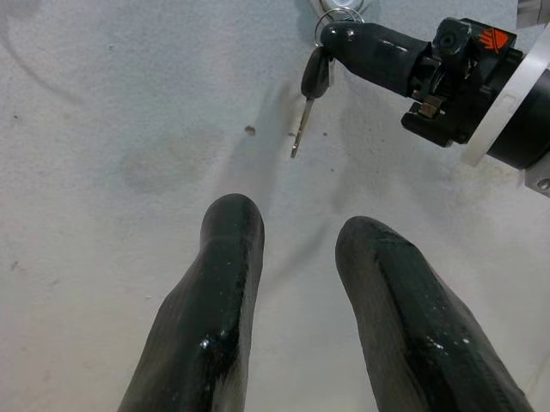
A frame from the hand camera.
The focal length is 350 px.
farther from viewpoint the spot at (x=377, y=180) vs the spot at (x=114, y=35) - The spot at (x=377, y=180).
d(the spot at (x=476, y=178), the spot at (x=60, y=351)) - 424mm.
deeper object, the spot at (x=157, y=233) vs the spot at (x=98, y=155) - The spot at (x=157, y=233).
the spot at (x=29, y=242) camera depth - 270mm.
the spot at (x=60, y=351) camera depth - 322mm.
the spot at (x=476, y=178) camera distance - 331mm.
